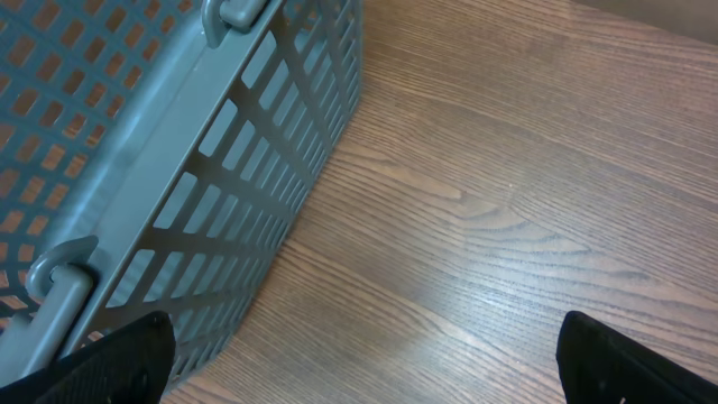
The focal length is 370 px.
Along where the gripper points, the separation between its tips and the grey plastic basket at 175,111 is 6 cm.
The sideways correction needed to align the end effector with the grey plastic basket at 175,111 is 7 cm to the left.
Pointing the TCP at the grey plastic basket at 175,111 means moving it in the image up.
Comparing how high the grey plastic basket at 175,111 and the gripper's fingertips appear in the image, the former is higher.
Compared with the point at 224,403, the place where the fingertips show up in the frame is higher.
